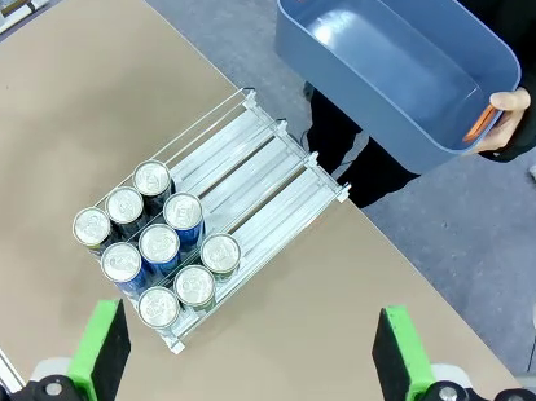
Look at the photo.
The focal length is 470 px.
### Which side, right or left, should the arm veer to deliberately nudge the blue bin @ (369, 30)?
right

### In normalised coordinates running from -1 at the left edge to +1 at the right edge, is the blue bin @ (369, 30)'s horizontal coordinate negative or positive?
positive

